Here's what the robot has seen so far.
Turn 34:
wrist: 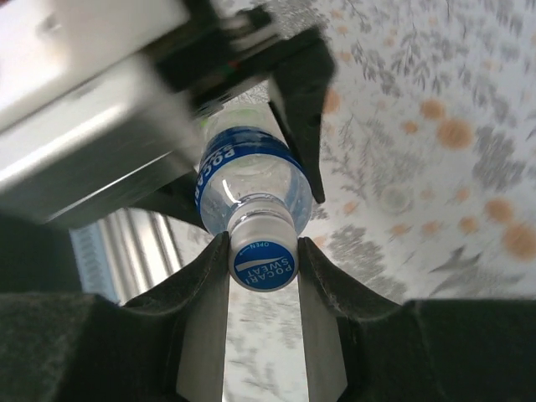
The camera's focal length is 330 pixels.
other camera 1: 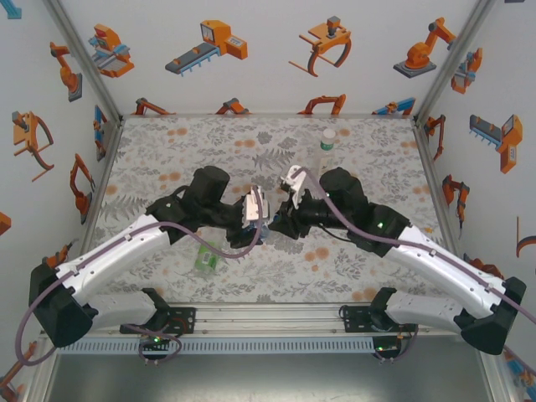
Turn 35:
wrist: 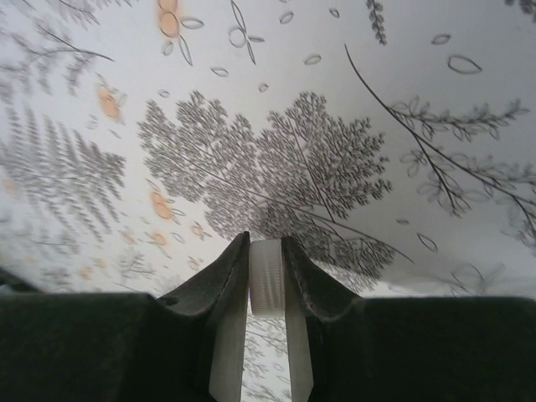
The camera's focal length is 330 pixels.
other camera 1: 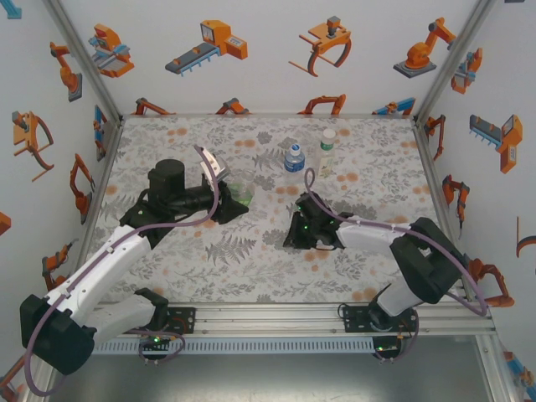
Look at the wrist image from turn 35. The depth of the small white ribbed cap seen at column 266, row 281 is 13.4cm.
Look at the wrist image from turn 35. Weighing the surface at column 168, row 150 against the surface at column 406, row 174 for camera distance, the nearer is the surface at column 406, row 174.
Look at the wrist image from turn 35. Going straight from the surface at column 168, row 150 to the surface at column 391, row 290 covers 11.9cm.
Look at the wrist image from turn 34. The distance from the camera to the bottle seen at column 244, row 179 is 15.9cm.
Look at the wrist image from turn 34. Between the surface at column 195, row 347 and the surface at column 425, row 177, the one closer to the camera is the surface at column 195, row 347.
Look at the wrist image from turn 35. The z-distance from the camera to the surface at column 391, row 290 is 13.5cm.
